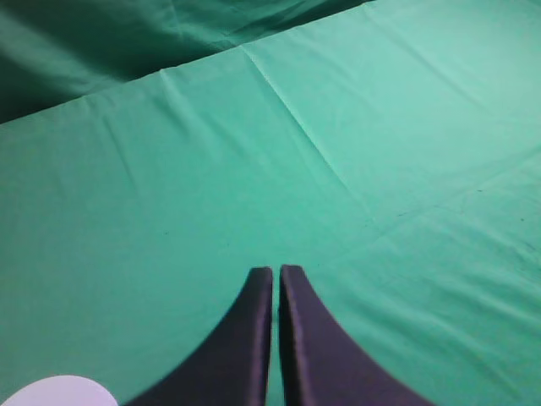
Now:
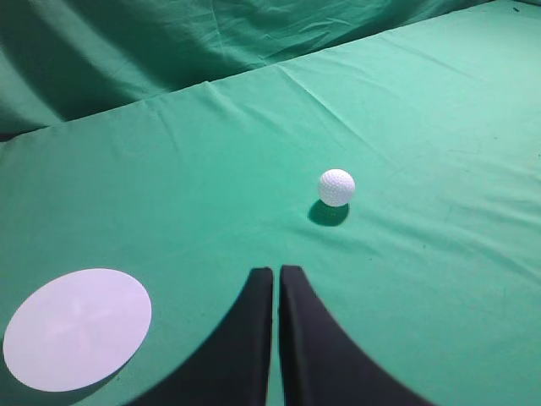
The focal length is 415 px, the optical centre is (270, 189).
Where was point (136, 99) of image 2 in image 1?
[75, 94]
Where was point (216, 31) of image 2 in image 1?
[170, 7]
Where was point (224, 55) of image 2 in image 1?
[180, 34]
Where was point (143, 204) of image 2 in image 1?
[100, 273]
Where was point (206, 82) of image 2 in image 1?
[162, 72]
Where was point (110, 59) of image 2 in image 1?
[37, 49]
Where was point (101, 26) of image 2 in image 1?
[21, 11]
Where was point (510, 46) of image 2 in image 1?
[502, 45]
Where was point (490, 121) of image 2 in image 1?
[475, 163]
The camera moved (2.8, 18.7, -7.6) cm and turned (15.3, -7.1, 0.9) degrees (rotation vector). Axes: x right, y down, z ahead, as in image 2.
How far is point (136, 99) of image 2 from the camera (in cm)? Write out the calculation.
Match in image 1: (75, 94)
Lens distortion: small
Without the rotation = (75, 94) rotated by (-15.3, 7.1, -0.9) degrees = (138, 211)
Disparity in y = 211 - 99 = 112 px
Pixels from centre = 211 - 189 = 22 px
Depth = (focal length × move down - pixels from centre × move ahead) / disparity = (415 × 18.7 - 22 × (-7.6)) / 112 = (7760.5 - (-167.2)) / 112 = 7927.7 / 112 = 70.8 cm
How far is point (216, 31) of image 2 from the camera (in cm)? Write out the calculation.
Match in image 1: (170, 7)
Lens distortion: small
Without the rotation = (170, 7) rotated by (-15.3, 7.1, -0.9) degrees = (227, 131)
Disparity in y = 131 - 31 = 100 px
Pixels from centre = 131 - 189 = -58 px
Depth = (focal length × move down - pixels from centre × move ahead) / disparity = (415 × 18.7 - (-58) × (-7.6)) / 100 = (7760.5 - 440.8) / 100 = 7319.7 / 100 = 73.2 cm
